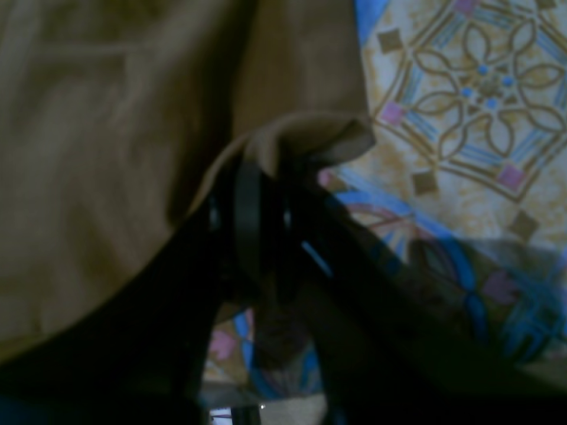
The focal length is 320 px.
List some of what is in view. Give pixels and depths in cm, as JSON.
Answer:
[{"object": "table", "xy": [492, 100], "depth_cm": 11.4}, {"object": "t-shirt", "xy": [32, 176], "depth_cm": 12.9}]

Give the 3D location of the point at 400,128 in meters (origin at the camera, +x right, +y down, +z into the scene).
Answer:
(0.041, -0.030, 0.118)

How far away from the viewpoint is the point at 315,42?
0.382 feet

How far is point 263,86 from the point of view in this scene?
0.119 m

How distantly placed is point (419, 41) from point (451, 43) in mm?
11

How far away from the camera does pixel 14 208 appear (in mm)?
129

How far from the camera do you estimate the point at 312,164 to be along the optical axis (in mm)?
114

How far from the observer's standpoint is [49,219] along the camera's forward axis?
0.126m

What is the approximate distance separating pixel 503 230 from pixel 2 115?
203 mm

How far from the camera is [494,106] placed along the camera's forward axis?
0.374 feet

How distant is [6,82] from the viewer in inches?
5.27

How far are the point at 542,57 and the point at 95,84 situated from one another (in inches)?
6.51

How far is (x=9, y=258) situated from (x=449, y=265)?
0.171 metres

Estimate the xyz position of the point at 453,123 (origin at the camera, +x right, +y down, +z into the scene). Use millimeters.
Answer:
(58, -31, 116)

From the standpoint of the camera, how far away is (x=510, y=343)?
0.364ft
